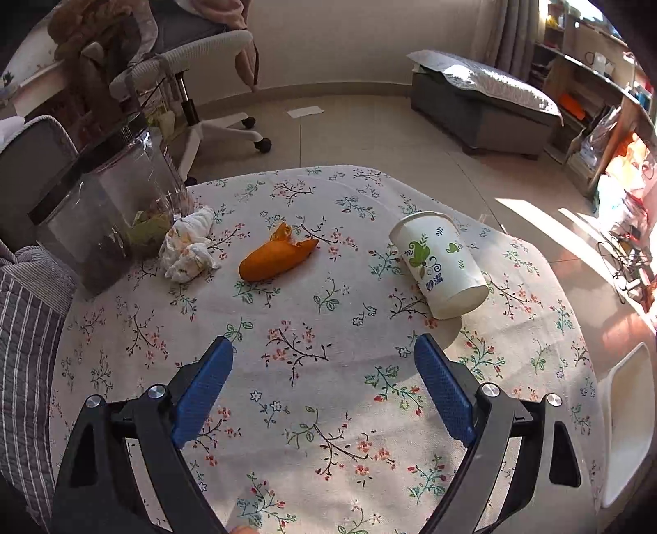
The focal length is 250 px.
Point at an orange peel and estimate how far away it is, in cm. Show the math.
Location: (275, 261)
Opposite edges: (264, 243), (290, 270)
Span in the image = sqrt((290 - 264)**2 + (270 - 243)**2) = 37 px
Physical span ~ 3.5 cm
Distance = focal length * physical span / span in the image = 250 * 3.5 / 37 = 23.6 cm
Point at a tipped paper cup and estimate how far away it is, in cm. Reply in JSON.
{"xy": [442, 265], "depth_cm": 17.6}
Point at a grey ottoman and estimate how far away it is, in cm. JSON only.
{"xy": [485, 103], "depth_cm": 64.3}
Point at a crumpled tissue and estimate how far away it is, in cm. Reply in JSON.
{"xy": [187, 247], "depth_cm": 24.7}
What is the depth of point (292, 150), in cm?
87.1
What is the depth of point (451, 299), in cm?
16.7
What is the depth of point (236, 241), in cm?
26.4
